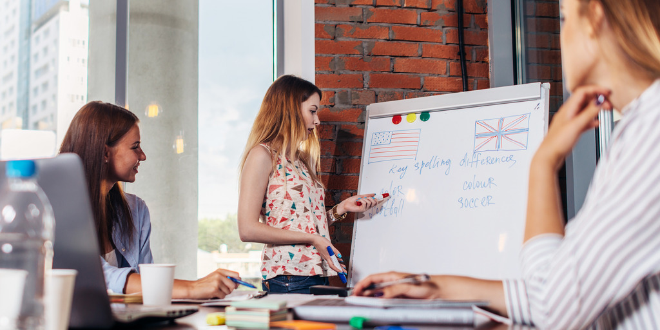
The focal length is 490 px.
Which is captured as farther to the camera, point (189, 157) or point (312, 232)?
point (189, 157)

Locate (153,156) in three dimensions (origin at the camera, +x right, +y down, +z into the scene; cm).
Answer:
(-93, -5, 257)

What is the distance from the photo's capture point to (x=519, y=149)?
1848mm

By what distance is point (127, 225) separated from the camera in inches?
61.0

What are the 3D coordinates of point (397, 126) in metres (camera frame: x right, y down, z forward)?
(0.31, -0.17, 2.19)

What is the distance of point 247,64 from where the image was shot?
9.00 ft

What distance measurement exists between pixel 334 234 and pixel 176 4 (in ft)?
4.99

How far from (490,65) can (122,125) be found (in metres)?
1.86

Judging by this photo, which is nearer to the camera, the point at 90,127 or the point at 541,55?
the point at 90,127

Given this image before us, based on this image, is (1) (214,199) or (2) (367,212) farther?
(1) (214,199)

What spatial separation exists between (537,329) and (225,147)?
7.00 feet

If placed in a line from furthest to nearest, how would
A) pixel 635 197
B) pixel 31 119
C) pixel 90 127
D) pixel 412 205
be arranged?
pixel 31 119 → pixel 412 205 → pixel 90 127 → pixel 635 197

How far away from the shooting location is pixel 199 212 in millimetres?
2625

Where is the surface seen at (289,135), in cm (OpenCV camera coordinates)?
(-18, -13, 212)

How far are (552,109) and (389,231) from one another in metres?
0.88

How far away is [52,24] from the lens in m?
2.49

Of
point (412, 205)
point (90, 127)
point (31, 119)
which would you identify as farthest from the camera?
point (31, 119)

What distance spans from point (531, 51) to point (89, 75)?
2.23 metres

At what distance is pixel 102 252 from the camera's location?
1374 millimetres

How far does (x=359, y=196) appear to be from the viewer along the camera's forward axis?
6.98 feet

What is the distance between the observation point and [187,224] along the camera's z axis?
8.52 ft

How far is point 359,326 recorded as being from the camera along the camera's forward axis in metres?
0.75

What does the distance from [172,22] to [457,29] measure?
1.55 meters
